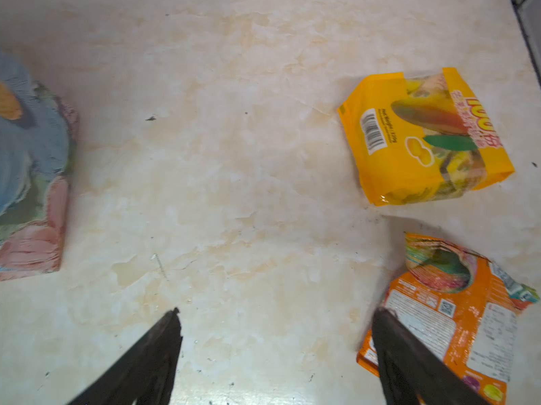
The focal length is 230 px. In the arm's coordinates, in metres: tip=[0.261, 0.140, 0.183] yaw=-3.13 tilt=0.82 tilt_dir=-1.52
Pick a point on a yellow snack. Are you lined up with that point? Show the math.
Yellow snack: pixel (428, 149)
Going straight down, the gripper lands at: (278, 295)
Offset right in the picture ~ 0.161 m
Offset up in the picture ~ 0.135 m
Picture right, in the arm's axes = (cos(yaw), sin(yaw)) = (cos(-3.13), sin(-3.13)) = (-1.000, -0.012)
Picture up, in the arm's axes = (-sin(yaw), cos(yaw)) = (0.012, -1.000)
Move = offset right * picture right + offset up * picture up = 0.161 * (-1.000, -0.012) + 0.135 * (0.012, -1.000) = (-0.159, -0.137) m
Target = tip + move = (0.261, 0.140) + (-0.159, -0.137) = (0.102, 0.003) m
Length of the move = sqrt((-0.159)**2 + (-0.137)**2) = 0.210 m
Lined up (within 0.02 m)? 0.210 >= 0.02, so no
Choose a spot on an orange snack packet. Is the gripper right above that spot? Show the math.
Orange snack packet: pixel (457, 301)
Going straight down, the gripper lands at: (278, 295)
Offset right in the picture ~ 0.168 m
Offset up in the picture ~ -0.003 m
Picture right, in the arm's axes = (cos(yaw), sin(yaw)) = (cos(-3.13), sin(-3.13)) = (-1.000, -0.012)
Picture up, in the arm's axes = (-sin(yaw), cos(yaw)) = (0.012, -1.000)
Move = offset right * picture right + offset up * picture up = 0.168 * (-1.000, -0.012) + (-0.003) * (0.012, -1.000) = (-0.168, 0.001) m
Target = tip + move = (0.261, 0.140) + (-0.168, 0.001) = (0.093, 0.141) m
Length of the move = sqrt((-0.168)**2 + 0.001**2) = 0.168 m
Lined up (within 0.02 m)? 0.168 >= 0.02, so no
